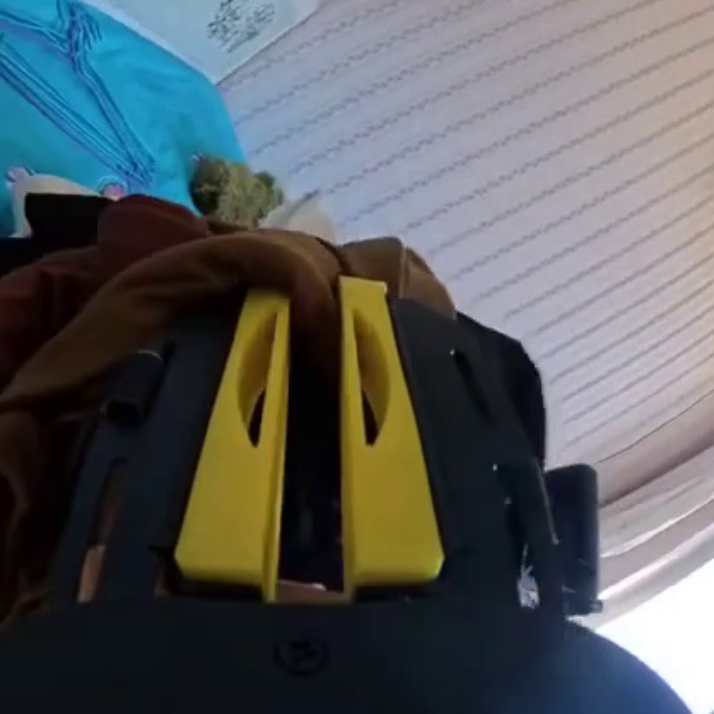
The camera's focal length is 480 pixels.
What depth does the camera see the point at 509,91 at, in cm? Roughly 151 centimeters
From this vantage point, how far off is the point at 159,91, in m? Roughly 0.82 meters
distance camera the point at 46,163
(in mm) Roughly 442 millimeters
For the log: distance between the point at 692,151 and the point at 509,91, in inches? Roughly 37 inches
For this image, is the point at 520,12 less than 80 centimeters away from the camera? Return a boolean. False
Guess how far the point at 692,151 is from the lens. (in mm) Roughly 1683 millimeters
